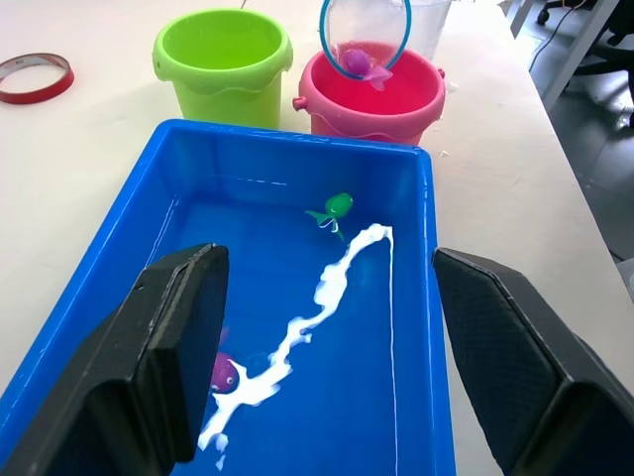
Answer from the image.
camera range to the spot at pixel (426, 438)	16.5 centimeters
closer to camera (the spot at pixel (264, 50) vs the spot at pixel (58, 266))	the spot at pixel (58, 266)
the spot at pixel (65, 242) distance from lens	28.9 centimeters
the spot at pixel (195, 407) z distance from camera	6.7 centimeters
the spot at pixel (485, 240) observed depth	31.6 centimeters
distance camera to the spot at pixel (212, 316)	8.0 centimeters
